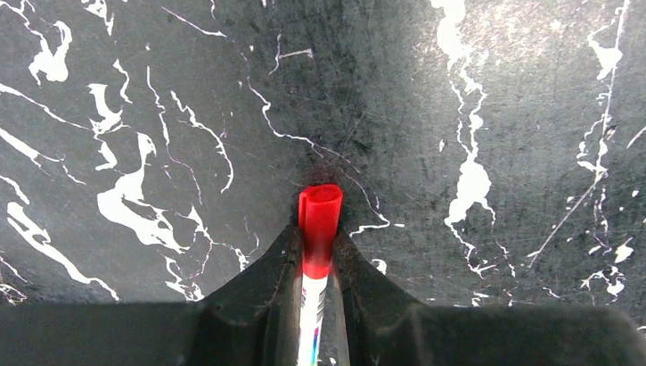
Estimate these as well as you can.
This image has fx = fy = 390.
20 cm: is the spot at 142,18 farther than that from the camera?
no

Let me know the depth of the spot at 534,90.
~10.6 cm

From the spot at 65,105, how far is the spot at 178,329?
~12.0 cm

